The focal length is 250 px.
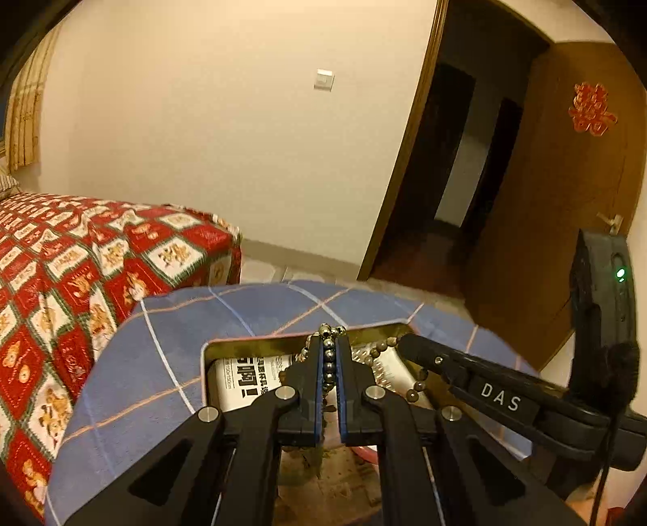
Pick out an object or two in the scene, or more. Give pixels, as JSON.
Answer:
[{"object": "metallic bead string", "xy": [329, 366]}]

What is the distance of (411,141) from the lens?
3.443ft

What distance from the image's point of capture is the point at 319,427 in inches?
2.61

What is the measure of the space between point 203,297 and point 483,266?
168.6cm

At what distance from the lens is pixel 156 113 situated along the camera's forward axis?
3.029 ft

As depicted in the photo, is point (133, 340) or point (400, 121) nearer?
point (133, 340)

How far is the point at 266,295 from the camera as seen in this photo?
0.29 metres

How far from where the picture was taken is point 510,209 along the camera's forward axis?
3.919ft

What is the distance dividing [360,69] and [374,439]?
4.332 feet

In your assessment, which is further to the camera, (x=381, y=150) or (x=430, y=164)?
(x=430, y=164)

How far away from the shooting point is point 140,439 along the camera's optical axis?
0.12 meters

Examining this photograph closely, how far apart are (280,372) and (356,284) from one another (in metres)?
1.30

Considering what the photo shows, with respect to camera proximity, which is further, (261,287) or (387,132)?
(387,132)

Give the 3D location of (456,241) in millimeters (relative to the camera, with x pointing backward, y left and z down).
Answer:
(-2747, -1604, -458)

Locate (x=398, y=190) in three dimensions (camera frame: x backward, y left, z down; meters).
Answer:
(-1.204, -0.378, -0.461)

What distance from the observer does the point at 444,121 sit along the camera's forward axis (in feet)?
7.07

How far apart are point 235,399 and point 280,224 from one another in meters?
1.24

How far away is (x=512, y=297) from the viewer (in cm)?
109.3
